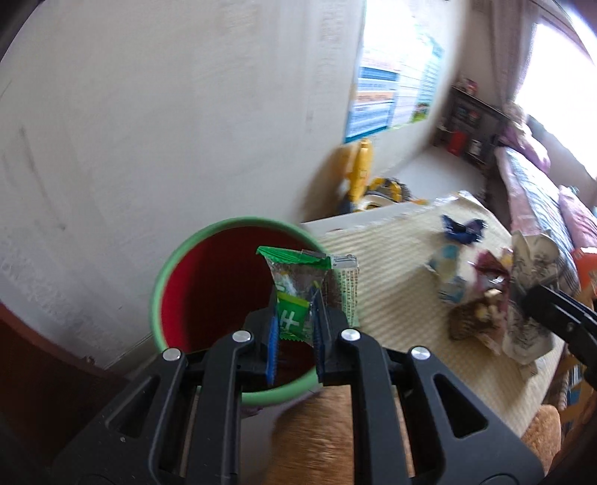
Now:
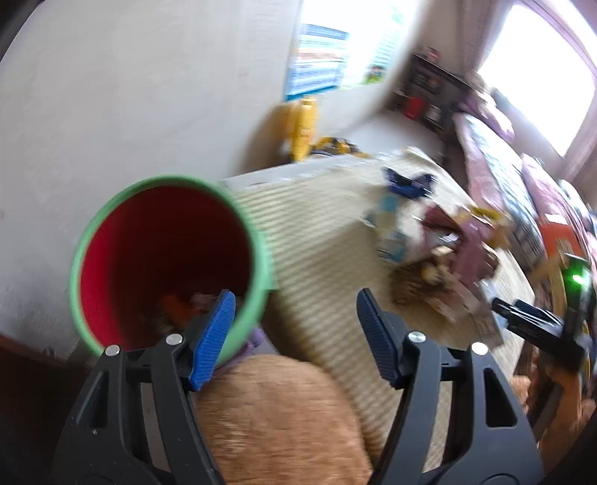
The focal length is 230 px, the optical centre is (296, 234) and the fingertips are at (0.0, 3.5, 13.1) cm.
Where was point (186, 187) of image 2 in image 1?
[271, 229]
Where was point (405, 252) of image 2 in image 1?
[462, 294]
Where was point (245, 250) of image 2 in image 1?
[328, 290]
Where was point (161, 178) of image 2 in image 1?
[247, 219]
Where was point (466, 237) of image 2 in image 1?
[510, 278]
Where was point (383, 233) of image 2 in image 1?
[444, 278]
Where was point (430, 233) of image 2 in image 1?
[482, 276]
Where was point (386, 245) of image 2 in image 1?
[446, 288]
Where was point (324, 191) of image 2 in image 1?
[393, 238]
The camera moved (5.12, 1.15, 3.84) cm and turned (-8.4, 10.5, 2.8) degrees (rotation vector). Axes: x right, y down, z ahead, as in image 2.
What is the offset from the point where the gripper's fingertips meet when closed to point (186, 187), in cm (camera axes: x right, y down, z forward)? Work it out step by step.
Same point in image 1: (271, 229)
Lens distortion: too large to triangulate
Depth by eye ≈ 26.8 cm
Right of the camera ≈ -14.2 cm
Down from the camera ≈ -6.0 cm
Offset = (right, down, depth) - fingertips = (-14.2, -6.0, 26.8) - (0.0, 3.5, 13.1) = (-14.2, -9.5, 13.7) cm
Between the fingers? no
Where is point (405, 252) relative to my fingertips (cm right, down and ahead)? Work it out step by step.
Same point in image 1: (462, 294)
Lens distortion: too large to triangulate
Depth by eye ≈ 26.3 cm
Right of the camera ≈ 13.5 cm
Down from the camera ≈ 2.2 cm
Offset = (right, down, depth) - fingertips = (13.5, 2.2, 26.3) - (0.0, 3.5, 13.1) = (13.5, -1.3, 13.2) cm
Between the fingers? no
